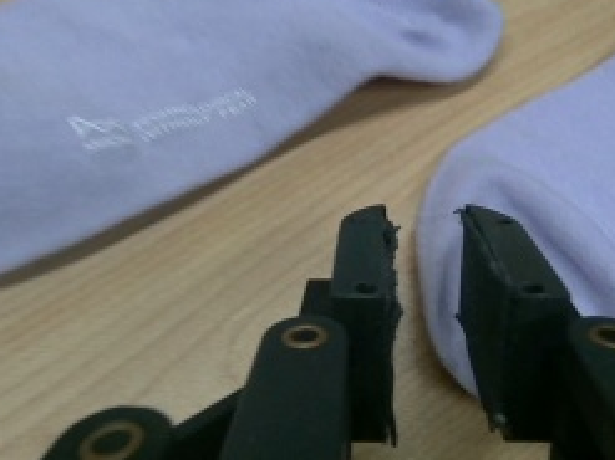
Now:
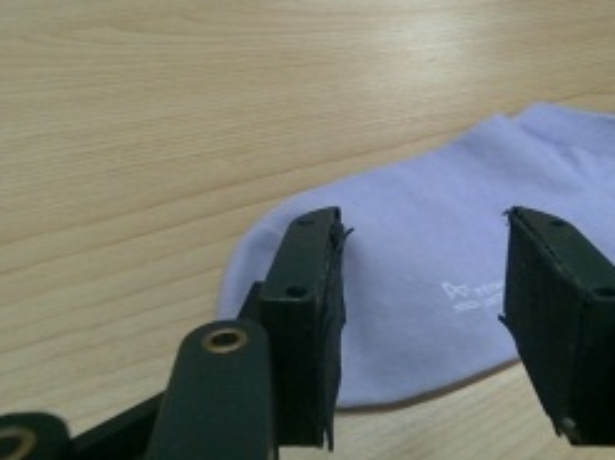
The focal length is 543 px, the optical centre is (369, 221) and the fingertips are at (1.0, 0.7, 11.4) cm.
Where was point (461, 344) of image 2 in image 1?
[93, 191]
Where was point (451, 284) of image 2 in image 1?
[84, 119]
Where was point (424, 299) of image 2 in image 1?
[37, 141]
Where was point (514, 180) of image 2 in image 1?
out of view
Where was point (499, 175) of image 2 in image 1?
out of view
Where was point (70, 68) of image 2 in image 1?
out of view
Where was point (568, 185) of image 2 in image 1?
out of view
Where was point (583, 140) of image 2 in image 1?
out of view
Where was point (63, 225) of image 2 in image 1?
out of view
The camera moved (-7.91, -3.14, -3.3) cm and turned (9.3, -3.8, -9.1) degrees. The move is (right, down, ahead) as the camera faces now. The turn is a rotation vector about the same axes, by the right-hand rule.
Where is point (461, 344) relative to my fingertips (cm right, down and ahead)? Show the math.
Same point in image 1: (93, 191)
Lens distortion: small
With the camera's turn undone = (93, 191) rotated by (-9.3, 3.8, 9.1) degrees = (138, 239)
Parallax in x = 138 - 461 = -323 px
Pixels from centre = 138 - 369 = -231 px
Depth = (focal length · move right - pixels from centre · move ahead) / parallax = (543 · (-7.91) - (-231) · (-3.3)) / (-323) = (-4295.13 - 762.3) / (-323) = -5057.43 / (-323) = 15.7 cm
Right of the camera = (x - centre x) · depth / focal length = (461 - 369) · 15.7 / 543 = 2.7 cm
Down from the camera = (y - centre y) · depth / focal length = (344 - 221) · 15.7 / 543 = 3.6 cm
Offset = (right, down, depth) - fingertips = (2.7, 3.6, 15.7) - (1.0, 0.7, 11.4) = (1.7, 2.9, 4.3) cm
Between the fingers? no
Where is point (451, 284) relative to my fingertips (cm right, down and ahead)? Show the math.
Same point in image 1: (84, 119)
Lens distortion: small
With the camera's turn undone = (84, 119) rotated by (-9.3, 3.8, 9.1) degrees = (146, 171)
Parallax in x = 146 - 451 = -305 px
Pixels from centre = 146 - 369 = -223 px
Depth = (focal length · move right - pixels from centre · move ahead) / parallax = (543 · (-7.91) - (-223) · (-3.3)) / (-305) = (-4295.13 - 735.9) / (-305) = -5031.03 / (-305) = 16.5 cm
Right of the camera = (x - centre x) · depth / focal length = (451 - 369) · 16.5 / 543 = 2.5 cm
Down from the camera = (y - centre y) · depth / focal length = (284 - 221) · 16.5 / 543 = 1.9 cm
Offset = (right, down, depth) - fingertips = (2.5, 1.9, 16.5) - (1.0, 0.7, 11.4) = (1.5, 1.2, 5.1) cm
Between the fingers? no
